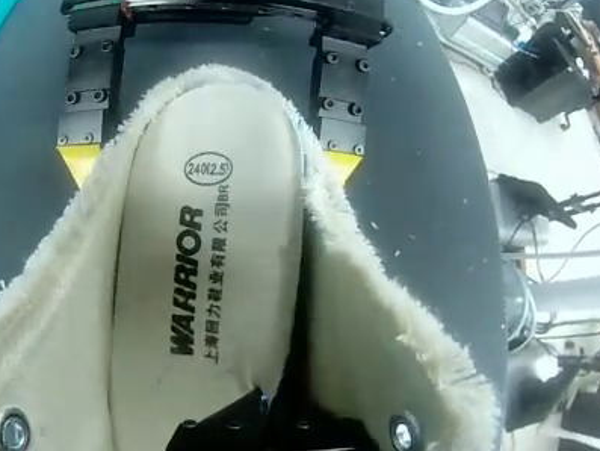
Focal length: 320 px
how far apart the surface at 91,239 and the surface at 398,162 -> Roughly 6.4in.
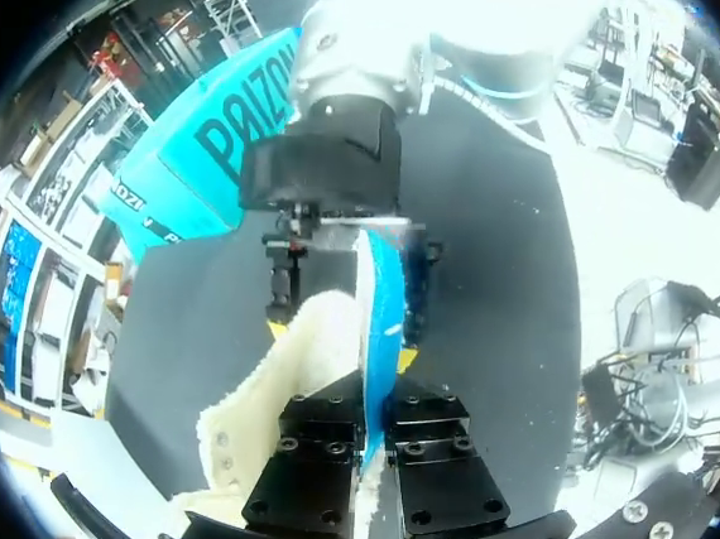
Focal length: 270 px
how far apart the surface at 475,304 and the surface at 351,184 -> Roughly 5.4in.
